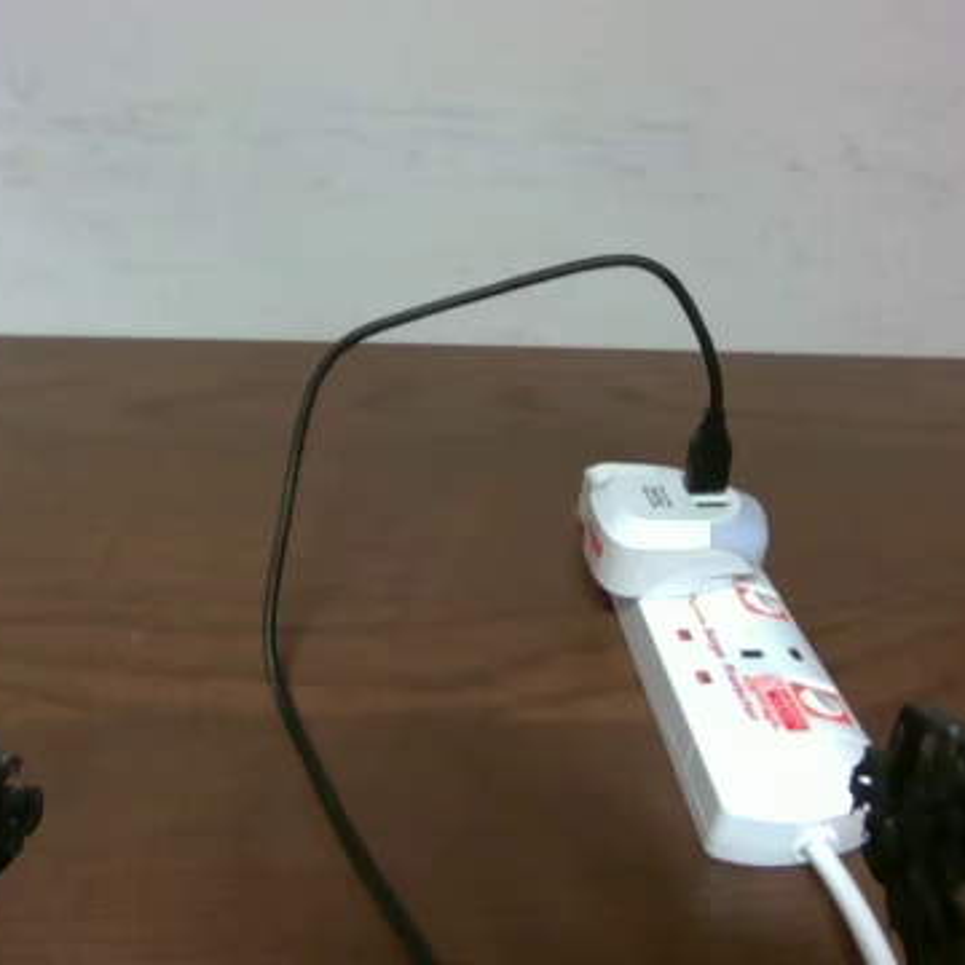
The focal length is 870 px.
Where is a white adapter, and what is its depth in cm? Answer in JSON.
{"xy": [767, 741], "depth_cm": 28.4}
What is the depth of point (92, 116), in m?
0.531
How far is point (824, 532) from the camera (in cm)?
43.9
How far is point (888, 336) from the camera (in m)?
0.637
